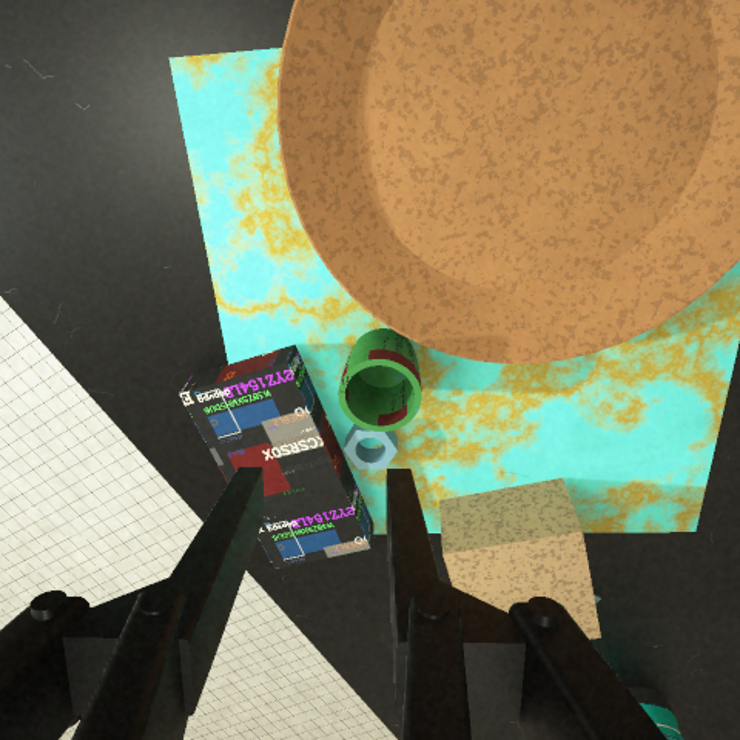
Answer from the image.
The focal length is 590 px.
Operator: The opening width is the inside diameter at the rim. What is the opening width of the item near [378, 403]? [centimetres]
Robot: 4.0
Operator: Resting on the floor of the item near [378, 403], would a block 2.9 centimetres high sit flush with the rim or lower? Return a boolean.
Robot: True
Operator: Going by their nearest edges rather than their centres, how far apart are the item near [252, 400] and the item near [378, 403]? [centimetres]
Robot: 2.8
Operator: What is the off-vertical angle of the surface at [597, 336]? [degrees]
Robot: 58
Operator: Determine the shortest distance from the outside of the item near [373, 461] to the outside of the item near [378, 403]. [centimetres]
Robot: 2.3
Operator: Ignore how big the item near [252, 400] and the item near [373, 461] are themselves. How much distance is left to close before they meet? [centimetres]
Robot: 0.7
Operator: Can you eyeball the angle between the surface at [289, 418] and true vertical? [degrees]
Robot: 90
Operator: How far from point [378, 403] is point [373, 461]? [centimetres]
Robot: 5.4
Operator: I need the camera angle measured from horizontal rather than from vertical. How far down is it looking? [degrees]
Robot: 63
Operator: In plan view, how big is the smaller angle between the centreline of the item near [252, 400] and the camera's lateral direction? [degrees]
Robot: 71
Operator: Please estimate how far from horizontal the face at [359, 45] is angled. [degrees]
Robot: 28
